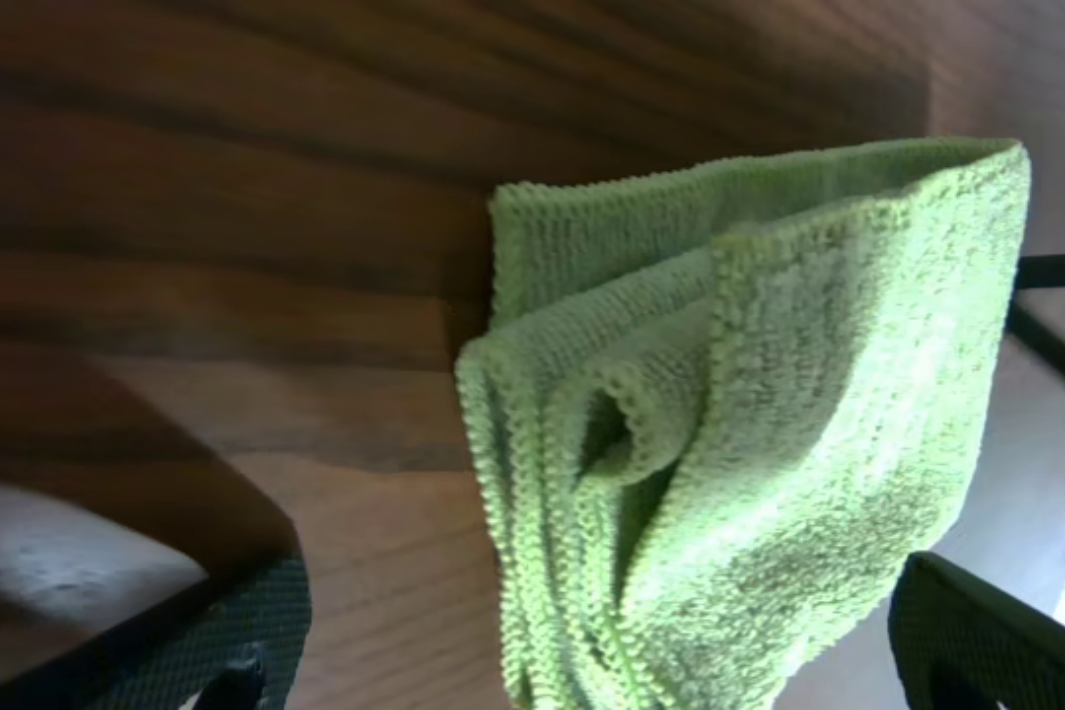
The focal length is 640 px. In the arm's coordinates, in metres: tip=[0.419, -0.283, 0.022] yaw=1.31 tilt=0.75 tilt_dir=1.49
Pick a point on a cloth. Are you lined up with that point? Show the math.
Cloth: at (726, 371)
Going straight down, the gripper lands at: (522, 535)
Gap right in the image ≈ 0.023 m
Gap up in the image ≈ 0.030 m
Image right, in the arm's axes = (cos(yaw), sin(yaw)) = (cos(1.31), sin(1.31)) = (0.258, 0.966)
Image up, in the arm's axes = (-sin(yaw), cos(yaw)) = (-0.966, 0.258)
Move = gap right · image right + gap up · image up = 0.023 · (0.258, 0.966) + 0.030 · (-0.966, 0.258) = (-0.023, 0.030) m
Target = tip + move = (0.419, -0.283) + (-0.023, 0.030) = (0.396, -0.253) m
Length of the move = √((-0.023)² + 0.030²) = 0.038 m
Lined up (within 0.02 m)? 0.038 ≥ 0.02, so no
